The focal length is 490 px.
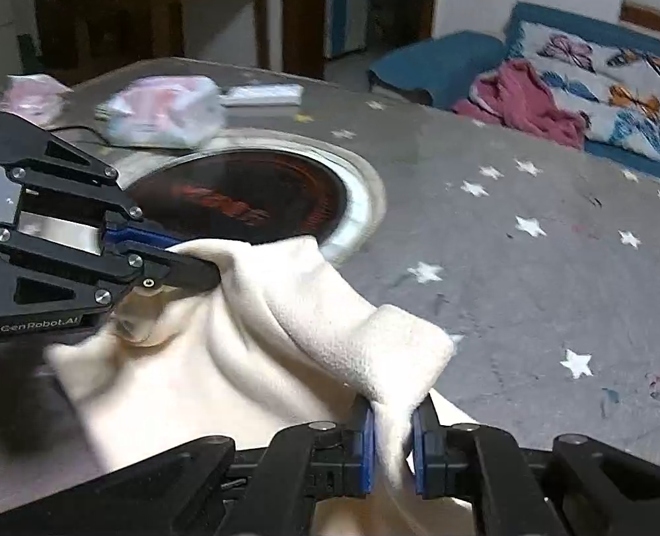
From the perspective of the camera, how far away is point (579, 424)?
0.241 m

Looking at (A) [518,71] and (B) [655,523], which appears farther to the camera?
(A) [518,71]

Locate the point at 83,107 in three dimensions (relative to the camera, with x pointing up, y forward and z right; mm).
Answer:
(257, 688, -402)

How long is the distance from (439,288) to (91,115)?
594 mm

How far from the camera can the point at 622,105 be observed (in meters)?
1.402

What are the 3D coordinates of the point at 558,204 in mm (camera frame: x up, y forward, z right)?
(63, 433, 218)

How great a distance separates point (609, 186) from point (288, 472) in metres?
0.514

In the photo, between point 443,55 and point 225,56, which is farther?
point 225,56

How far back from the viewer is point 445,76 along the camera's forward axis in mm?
1318

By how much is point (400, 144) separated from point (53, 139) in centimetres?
39.3

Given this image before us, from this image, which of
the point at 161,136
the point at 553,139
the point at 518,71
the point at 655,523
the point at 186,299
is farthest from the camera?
the point at 518,71

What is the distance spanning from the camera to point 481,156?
511 mm

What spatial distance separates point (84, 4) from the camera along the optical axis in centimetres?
226.0

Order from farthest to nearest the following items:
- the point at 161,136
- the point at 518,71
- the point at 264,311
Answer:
1. the point at 518,71
2. the point at 161,136
3. the point at 264,311

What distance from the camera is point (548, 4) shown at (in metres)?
1.646

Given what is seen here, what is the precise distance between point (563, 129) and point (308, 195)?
113.6cm

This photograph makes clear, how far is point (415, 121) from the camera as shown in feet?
1.936

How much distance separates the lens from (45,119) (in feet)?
2.095

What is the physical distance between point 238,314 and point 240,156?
35.1 centimetres

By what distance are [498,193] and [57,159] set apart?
0.380m

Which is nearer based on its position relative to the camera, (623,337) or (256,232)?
(623,337)

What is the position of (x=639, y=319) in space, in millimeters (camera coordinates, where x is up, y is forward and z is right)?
(-37, 305, 224)

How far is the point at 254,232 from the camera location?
15.97 inches
